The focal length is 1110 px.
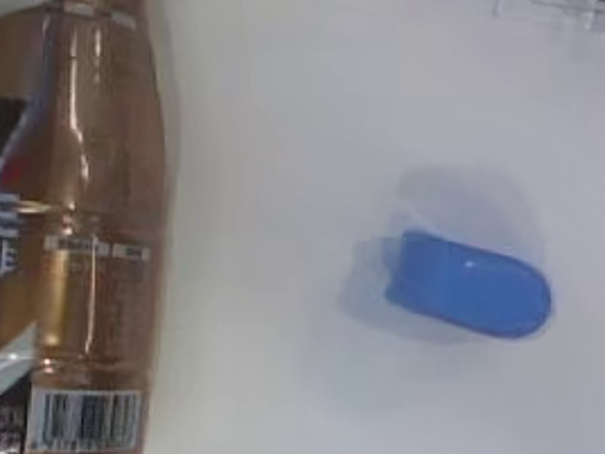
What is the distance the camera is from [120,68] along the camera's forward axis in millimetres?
255

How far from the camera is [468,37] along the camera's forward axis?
292 millimetres

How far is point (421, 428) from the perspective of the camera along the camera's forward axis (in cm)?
29.1

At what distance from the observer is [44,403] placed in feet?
0.777

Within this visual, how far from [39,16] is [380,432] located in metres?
0.135

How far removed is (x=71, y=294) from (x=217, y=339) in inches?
2.45

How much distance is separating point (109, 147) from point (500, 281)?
0.094 m

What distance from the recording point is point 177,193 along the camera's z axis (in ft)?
0.967

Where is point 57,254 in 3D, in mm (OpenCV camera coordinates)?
(-53, 6, 240)

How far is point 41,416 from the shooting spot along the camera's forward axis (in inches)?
9.31

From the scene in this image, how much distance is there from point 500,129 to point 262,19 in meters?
0.068

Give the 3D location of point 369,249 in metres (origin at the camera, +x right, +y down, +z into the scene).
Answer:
(0.017, 0.006, 0.292)

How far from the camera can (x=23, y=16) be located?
0.252m

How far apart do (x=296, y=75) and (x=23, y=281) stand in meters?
0.096

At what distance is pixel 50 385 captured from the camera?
0.781 feet

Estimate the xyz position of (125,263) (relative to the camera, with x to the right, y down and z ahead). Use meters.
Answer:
(-0.040, 0.008, 0.250)

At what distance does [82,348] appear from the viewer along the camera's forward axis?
0.241m
